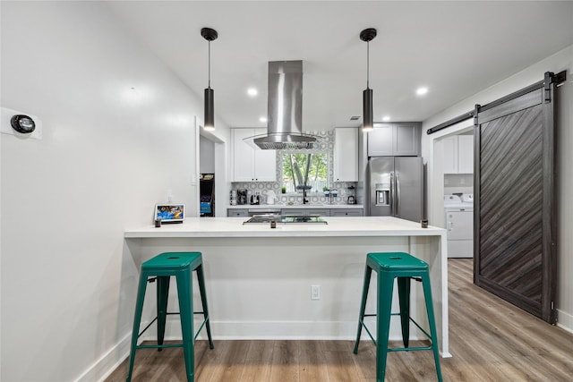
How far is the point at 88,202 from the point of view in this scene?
1.47 m

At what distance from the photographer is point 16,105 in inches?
43.3

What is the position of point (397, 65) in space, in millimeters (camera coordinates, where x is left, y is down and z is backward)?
(-1081, -1225, -2420)

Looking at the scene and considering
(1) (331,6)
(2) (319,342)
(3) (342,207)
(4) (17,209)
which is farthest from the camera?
(3) (342,207)

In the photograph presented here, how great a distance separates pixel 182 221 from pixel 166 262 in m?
0.71

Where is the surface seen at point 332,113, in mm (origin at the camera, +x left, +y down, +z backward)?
(-730, -1233, -3918)

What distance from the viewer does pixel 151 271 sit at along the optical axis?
58.2 inches

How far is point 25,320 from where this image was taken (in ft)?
3.70

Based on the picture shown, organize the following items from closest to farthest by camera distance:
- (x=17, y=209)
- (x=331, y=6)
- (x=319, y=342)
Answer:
1. (x=17, y=209)
2. (x=331, y=6)
3. (x=319, y=342)

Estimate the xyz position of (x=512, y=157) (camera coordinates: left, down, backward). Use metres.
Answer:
(-2.38, -0.35, -2.60)

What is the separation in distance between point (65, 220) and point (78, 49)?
97 centimetres

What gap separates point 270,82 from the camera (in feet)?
7.72

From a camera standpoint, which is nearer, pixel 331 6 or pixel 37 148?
pixel 37 148

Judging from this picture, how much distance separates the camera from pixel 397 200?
13.6 feet

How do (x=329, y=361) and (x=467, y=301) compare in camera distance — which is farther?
(x=467, y=301)

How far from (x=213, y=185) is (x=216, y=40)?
2.91 meters

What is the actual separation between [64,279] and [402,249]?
220 centimetres

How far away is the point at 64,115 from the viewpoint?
1.33 metres

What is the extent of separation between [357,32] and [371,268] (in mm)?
1772

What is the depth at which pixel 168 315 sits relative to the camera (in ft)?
6.60

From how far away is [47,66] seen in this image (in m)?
1.23

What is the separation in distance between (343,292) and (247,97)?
2551mm

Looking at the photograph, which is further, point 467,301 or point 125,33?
point 467,301
